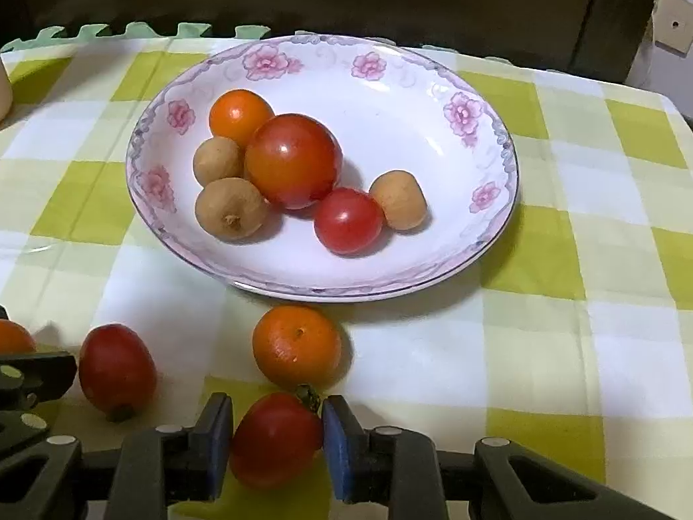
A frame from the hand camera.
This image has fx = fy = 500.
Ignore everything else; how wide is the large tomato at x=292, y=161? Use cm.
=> 4.2 centimeters
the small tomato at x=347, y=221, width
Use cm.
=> 2.8 centimeters
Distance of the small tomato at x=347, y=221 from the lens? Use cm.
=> 20.1 centimeters
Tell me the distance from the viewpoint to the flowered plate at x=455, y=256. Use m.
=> 0.185 meters
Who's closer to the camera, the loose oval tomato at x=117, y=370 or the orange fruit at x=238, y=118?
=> the loose oval tomato
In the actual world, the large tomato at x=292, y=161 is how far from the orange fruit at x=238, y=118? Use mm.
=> 48 millimeters
